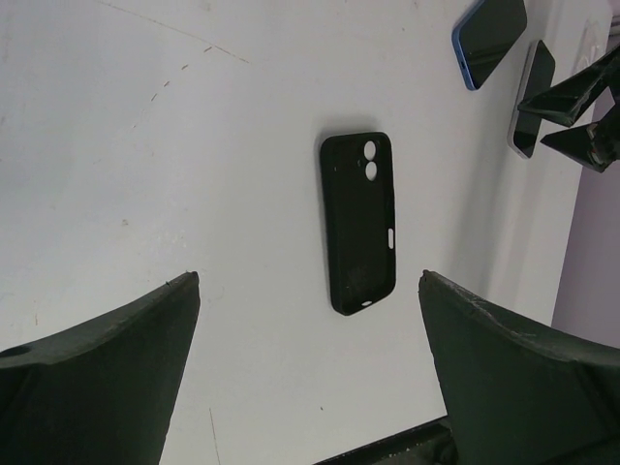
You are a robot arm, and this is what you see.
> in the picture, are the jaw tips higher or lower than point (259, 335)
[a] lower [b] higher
[b]
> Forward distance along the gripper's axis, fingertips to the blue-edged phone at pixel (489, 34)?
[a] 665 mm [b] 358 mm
[b]
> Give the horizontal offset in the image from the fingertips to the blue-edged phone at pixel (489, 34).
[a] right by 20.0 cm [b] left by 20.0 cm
[a]
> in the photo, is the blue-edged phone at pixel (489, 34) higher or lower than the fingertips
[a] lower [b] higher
[b]
